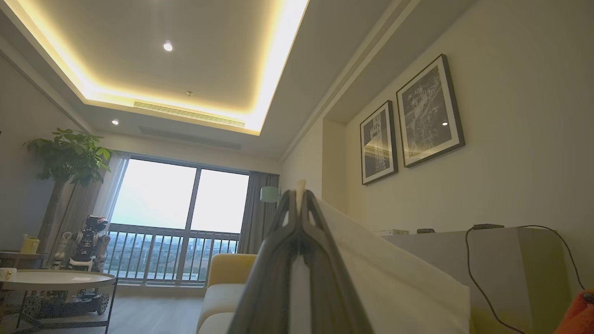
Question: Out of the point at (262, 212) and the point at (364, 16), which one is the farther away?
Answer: The point at (262, 212)

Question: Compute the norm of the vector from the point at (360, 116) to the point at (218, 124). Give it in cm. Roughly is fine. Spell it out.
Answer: One hundred eighty-four centimetres

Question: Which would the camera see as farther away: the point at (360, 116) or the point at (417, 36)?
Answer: The point at (360, 116)

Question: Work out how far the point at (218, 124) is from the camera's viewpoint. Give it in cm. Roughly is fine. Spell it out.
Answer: Three hundred two centimetres

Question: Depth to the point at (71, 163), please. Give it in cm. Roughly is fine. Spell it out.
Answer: Two hundred fifty-two centimetres

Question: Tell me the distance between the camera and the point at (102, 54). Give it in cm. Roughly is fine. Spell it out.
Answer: Two hundred thirteen centimetres

